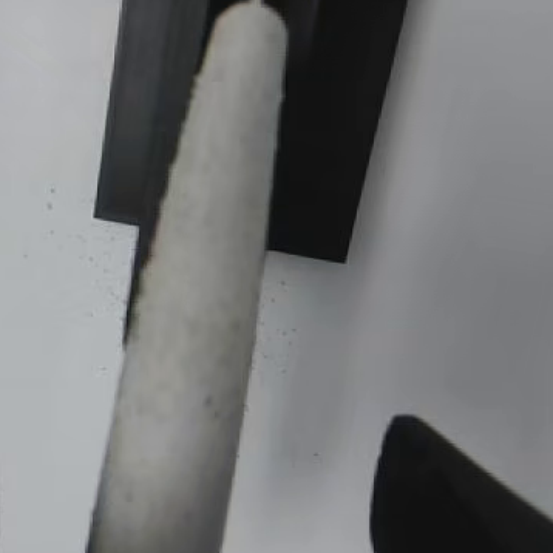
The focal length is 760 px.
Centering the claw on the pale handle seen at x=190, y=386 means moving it 0.000 meters right and 0.026 meters up.
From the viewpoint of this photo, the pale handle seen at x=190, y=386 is 0.096 meters away.
